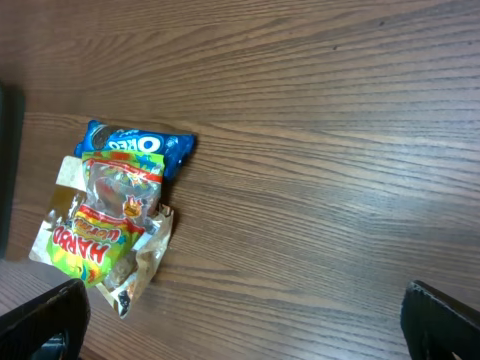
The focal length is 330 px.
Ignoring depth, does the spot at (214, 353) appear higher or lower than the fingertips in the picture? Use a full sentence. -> The spot at (214, 353) is lower in the picture.
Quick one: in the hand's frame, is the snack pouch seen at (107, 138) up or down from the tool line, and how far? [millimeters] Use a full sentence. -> In the gripper frame, the vertical correction needed to align with the snack pouch seen at (107, 138) is 57 millimetres down.
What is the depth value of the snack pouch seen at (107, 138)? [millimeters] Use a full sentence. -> The estimated depth of the snack pouch seen at (107, 138) from the camera is 424 millimetres.
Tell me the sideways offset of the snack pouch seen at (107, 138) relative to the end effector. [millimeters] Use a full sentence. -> The sideways correction needed to align the end effector with the snack pouch seen at (107, 138) is 180 millimetres to the left.
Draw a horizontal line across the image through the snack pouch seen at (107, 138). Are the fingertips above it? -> No.
